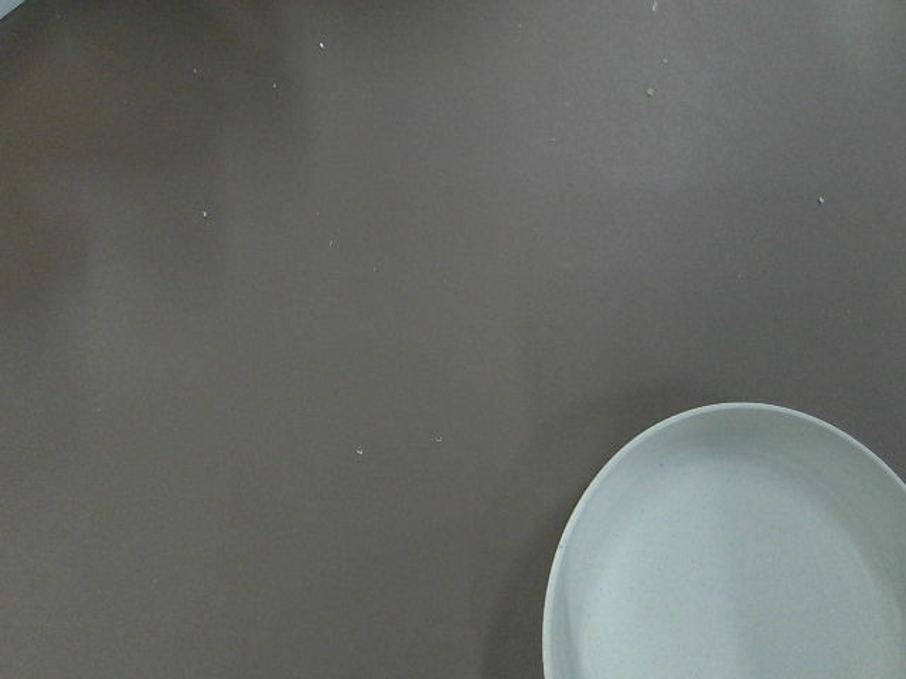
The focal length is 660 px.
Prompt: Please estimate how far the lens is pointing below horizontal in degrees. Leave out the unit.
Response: 73

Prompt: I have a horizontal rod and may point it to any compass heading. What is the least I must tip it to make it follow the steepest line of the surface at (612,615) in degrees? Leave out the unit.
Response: 3

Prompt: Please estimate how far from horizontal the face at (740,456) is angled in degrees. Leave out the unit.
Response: 32

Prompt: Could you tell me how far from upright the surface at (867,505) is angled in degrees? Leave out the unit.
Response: 46

